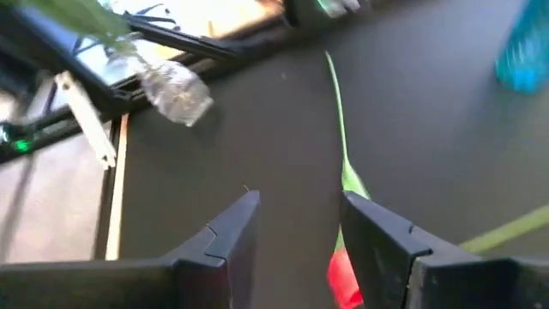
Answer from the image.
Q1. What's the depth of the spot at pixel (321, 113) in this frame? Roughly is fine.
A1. 0.37 metres.

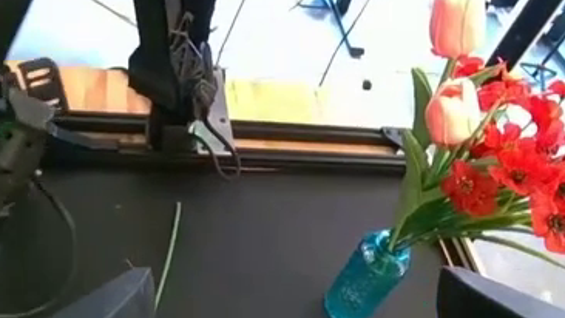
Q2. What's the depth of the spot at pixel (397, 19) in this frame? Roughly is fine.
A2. 2.96 metres.

